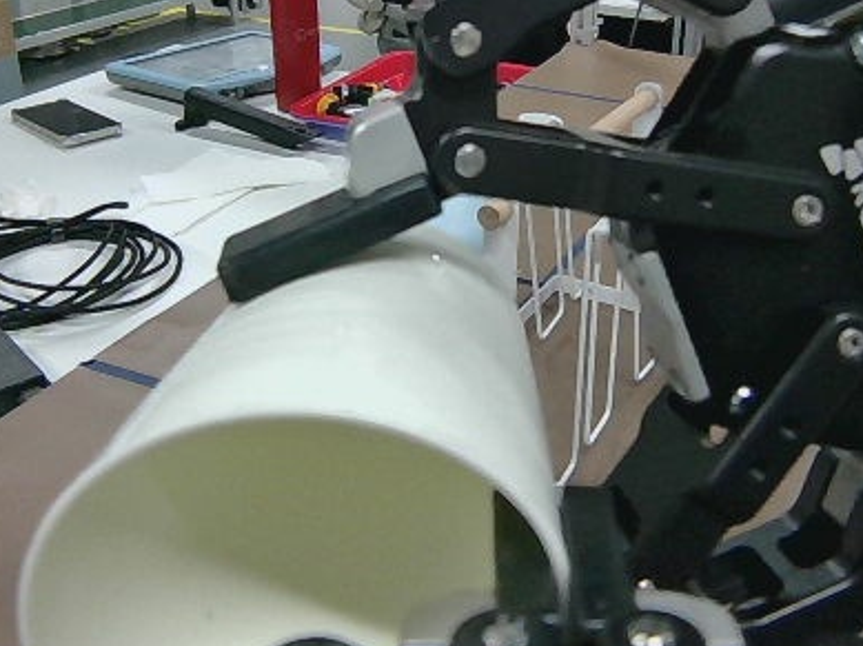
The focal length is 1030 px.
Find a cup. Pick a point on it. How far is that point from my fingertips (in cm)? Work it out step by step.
Where the fingertips would meet: pixel (566, 548), depth ~ 16.0 cm
Cup: pixel (307, 480), depth ~ 18.2 cm
Forward = object depth - fingertip depth = 18.2 - 16.0 = 2.2 cm
Right of the fingertips ~ -4.4 cm
Down from the fingertips ~ -0.4 cm
Straight-line distance = sqrt(forward**2 + right**2 + down**2) = sqrt(2.2**2 + (-4.4)**2 + (-0.4)**2) = 4.9 cm
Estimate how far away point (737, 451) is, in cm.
17.7
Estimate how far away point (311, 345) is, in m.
0.140
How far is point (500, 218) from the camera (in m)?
0.226
